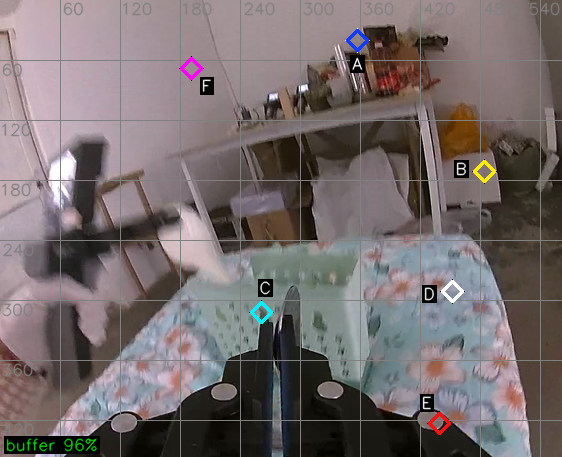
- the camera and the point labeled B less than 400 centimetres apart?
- Yes.
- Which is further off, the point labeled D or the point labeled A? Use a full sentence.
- Measured from the camera, the farther of the point labeled D and the point labeled A is the point labeled A.
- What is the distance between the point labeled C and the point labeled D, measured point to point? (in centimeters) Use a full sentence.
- distance from the point labeled C to the point labeled D is roughly 27.2 centimetres
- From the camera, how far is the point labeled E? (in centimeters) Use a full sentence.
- Measured from the camera, the point labeled E is 5.9 centimetres away.
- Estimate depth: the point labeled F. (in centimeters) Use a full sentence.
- The depth of the point labeled F is 232.1 centimetres.
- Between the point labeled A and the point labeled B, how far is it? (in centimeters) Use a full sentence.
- The distance of the point labeled B from the point labeled A is about 125.3 centimetres.
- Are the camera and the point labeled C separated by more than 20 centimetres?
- Yes.
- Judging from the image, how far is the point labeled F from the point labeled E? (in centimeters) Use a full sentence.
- The point labeled F and the point labeled E sit about 274.4 centimetres from each other.
